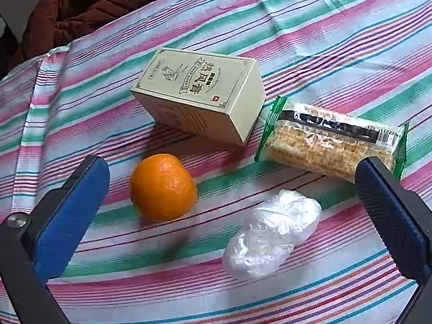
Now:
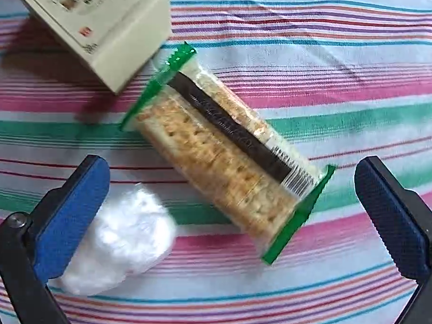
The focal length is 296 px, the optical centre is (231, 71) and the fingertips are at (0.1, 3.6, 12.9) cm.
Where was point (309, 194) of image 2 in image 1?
[398, 144]
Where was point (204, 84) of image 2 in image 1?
[302, 109]
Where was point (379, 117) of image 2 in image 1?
[426, 84]
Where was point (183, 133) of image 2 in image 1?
[300, 140]
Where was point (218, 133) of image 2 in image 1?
[323, 131]
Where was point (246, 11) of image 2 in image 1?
[307, 64]
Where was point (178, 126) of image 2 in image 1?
[295, 138]
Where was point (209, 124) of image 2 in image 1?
[315, 129]
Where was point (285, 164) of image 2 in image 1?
[373, 130]
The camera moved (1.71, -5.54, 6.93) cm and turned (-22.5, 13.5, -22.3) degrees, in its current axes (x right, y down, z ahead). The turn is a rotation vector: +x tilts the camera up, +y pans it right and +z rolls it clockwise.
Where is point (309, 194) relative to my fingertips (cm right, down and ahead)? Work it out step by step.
In image 1: (398, 144)
Lens distortion: too large to triangulate
Depth: about 13.6 cm
Right of the camera: about 3.9 cm
Down from the camera: about 6.2 cm
Offset = (right, down, depth) - fingertips = (3.9, 6.2, 13.6) - (0.1, 3.6, 12.9) = (3.8, 2.6, 0.7) cm
Between the fingers? no
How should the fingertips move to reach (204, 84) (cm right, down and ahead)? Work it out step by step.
In image 1: (302, 109)
Lens distortion: small
With the camera's turn undone = (302, 109) rotated by (22.5, -13.5, 22.3) degrees = (236, 4)
Disparity in y = 4 - 84 = -80 px
Pixels from centre = 4 - 71 = -67 px
Depth = (focal length * move down - pixels from centre * move ahead) / disparity = (296 * (-5.54) - (-67) * 6.93) / (-80) = (-1639.84 - (-464.31)) / (-80) = -1175.53 / (-80) = 14.7 cm
Right of the camera = (x - centre x) * depth / focal length = (204 - 231) * 14.7 / 296 = -1.3 cm
Down from the camera = (y - centre y) * depth / focal length = (84 - 71) * 14.7 / 296 = 0.6 cm
Offset = (right, down, depth) - fingertips = (-1.3, 0.6, 14.7) - (0.1, 3.6, 12.9) = (-1.4, -3.0, 1.8) cm
Between the fingers? no
